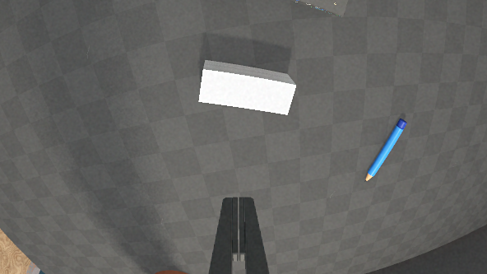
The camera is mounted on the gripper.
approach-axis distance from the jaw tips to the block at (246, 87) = 113 mm
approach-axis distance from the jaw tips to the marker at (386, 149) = 143 mm
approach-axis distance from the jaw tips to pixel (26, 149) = 127 mm
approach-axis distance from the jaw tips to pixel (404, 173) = 154 mm
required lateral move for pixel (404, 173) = right
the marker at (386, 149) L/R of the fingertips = right
